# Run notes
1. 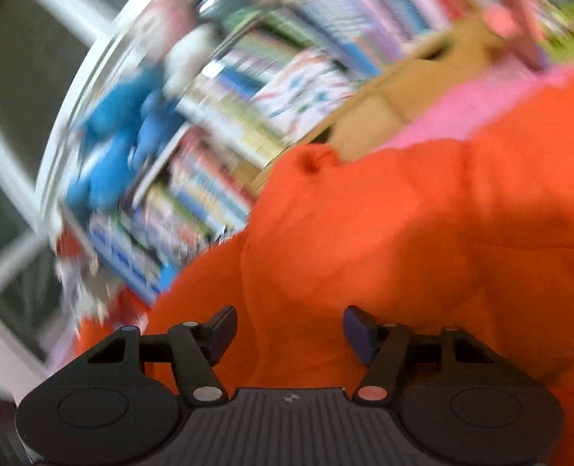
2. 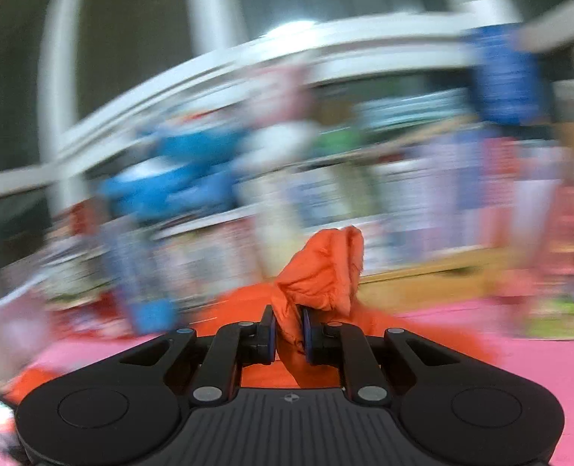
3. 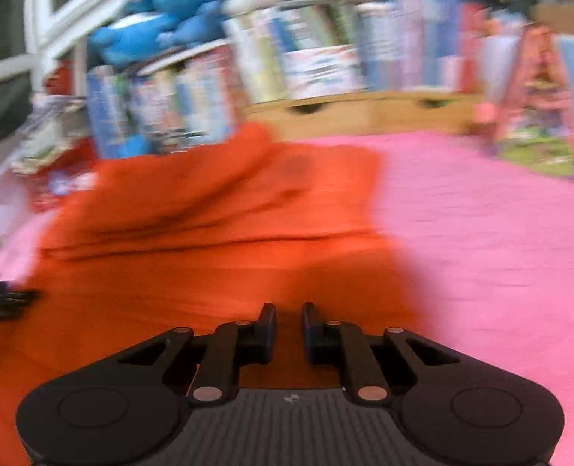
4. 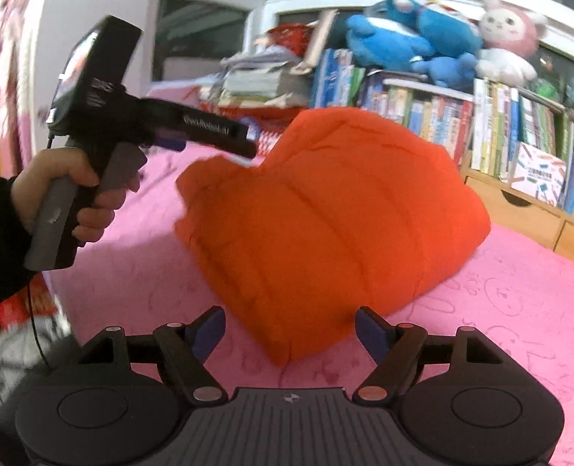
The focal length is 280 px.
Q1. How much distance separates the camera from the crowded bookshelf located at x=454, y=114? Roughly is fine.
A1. around 47cm

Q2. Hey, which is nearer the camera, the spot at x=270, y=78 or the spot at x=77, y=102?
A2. the spot at x=77, y=102

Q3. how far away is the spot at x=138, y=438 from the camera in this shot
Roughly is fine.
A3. around 4cm

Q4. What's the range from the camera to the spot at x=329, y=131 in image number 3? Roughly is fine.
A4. around 51cm

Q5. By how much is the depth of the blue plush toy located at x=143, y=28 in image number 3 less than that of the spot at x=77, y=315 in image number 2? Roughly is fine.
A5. 19cm

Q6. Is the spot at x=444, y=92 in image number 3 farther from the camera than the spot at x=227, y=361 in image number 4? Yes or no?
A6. yes

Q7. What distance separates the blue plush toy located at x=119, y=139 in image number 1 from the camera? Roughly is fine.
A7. around 46cm

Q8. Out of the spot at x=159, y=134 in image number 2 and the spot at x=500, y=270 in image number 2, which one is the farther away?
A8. the spot at x=159, y=134 in image number 2

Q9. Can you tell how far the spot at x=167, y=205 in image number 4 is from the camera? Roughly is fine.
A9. around 37cm

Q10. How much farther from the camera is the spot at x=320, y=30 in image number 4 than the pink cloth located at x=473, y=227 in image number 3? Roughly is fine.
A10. 28cm

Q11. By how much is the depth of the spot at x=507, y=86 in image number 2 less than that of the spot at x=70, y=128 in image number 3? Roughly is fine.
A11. 11cm

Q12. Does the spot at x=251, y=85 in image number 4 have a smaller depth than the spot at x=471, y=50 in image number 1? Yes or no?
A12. no

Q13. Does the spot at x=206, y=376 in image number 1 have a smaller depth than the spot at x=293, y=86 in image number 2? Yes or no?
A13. yes

